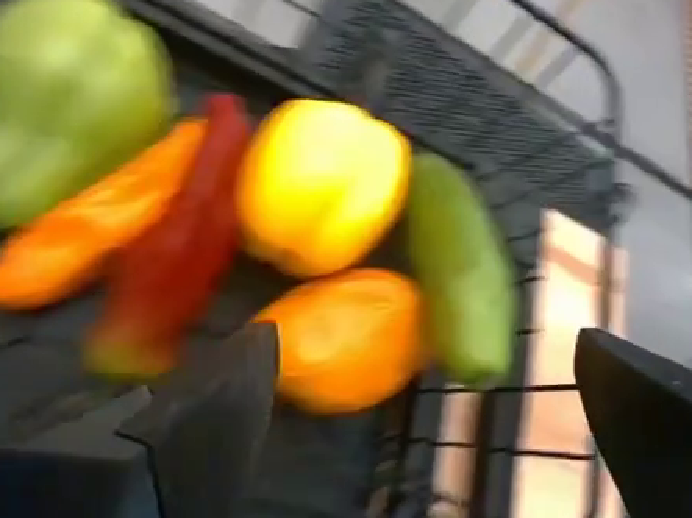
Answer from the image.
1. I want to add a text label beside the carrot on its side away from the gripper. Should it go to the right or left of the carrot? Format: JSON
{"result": "left"}
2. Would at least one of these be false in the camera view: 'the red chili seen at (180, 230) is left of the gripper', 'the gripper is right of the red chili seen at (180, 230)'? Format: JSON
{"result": "no"}
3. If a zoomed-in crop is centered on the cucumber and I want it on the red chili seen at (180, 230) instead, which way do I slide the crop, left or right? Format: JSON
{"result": "left"}
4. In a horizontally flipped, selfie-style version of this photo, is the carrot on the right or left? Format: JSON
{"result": "right"}
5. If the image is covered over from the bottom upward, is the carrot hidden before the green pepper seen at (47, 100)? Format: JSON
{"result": "yes"}
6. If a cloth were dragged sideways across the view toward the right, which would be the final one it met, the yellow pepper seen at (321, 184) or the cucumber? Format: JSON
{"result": "the cucumber"}
